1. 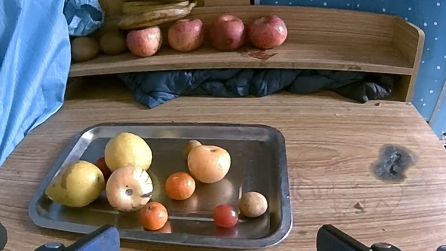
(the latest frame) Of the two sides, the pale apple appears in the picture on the left.
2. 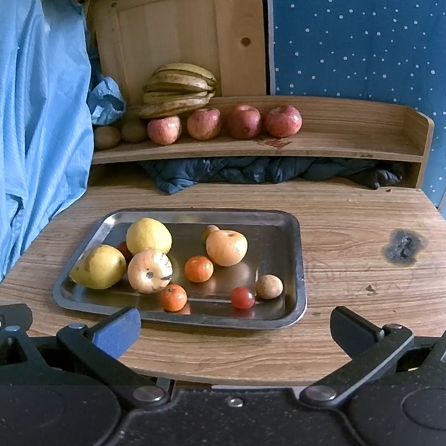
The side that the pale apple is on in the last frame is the left.
